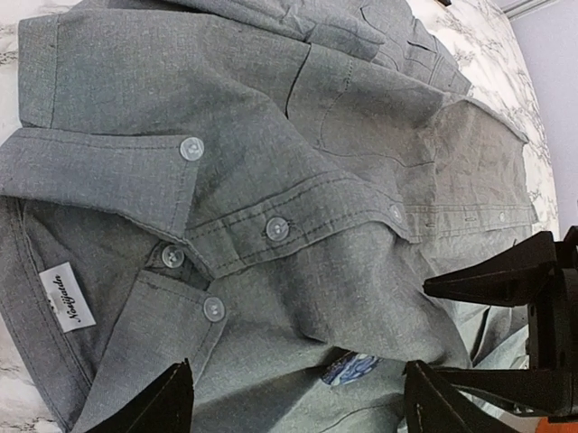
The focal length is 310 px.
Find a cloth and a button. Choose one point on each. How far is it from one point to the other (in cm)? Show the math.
Cloth: at (251, 175), depth ≈ 15.2 cm
Button: at (191, 148), depth ≈ 13.7 cm
Gap across the image ≈ 3.0 cm
Depth gap = 15.2 - 13.7 = 1.5 cm
Total distance = √(gap across the image² + depth gap²) = √(3.0² + 1.5²) = 3.4 cm
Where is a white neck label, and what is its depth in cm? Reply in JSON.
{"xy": [67, 301], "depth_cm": 11.7}
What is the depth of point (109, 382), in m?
0.118
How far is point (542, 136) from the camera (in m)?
0.514
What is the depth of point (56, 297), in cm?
11.6
